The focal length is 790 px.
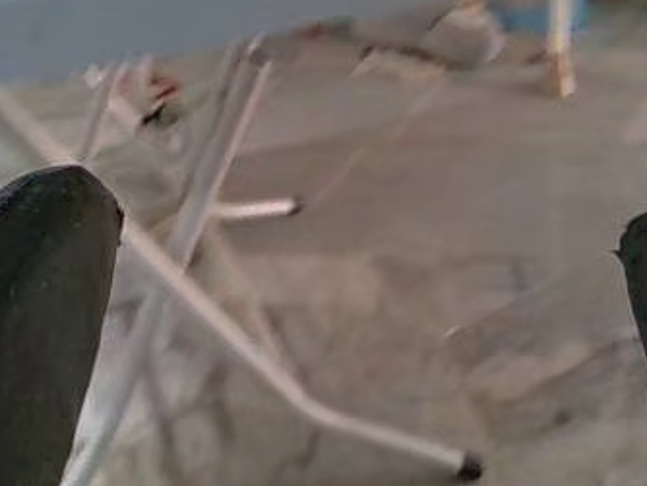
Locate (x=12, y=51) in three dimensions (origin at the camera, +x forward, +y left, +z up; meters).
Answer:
(0.318, 0.130, 0.080)

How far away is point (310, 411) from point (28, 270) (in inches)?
31.88

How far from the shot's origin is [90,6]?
12.59 inches

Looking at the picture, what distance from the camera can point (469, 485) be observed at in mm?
936

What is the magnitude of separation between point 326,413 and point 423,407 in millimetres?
183

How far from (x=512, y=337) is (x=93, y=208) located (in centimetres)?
105.7

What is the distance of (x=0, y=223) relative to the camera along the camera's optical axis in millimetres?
77

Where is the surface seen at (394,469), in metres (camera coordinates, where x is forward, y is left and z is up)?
(0.950, -0.082, -0.268)

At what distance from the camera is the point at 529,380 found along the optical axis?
3.432 ft

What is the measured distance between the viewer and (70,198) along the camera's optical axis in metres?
0.084

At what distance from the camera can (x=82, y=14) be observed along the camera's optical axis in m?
0.320

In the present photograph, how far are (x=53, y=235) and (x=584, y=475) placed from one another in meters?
0.967

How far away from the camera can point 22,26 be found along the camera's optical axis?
1.028ft

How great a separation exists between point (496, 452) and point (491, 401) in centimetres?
7.3

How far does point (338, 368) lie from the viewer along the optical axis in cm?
106.1

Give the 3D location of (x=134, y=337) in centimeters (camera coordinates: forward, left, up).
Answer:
(75.4, 18.2, -9.2)

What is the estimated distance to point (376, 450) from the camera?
3.175 ft
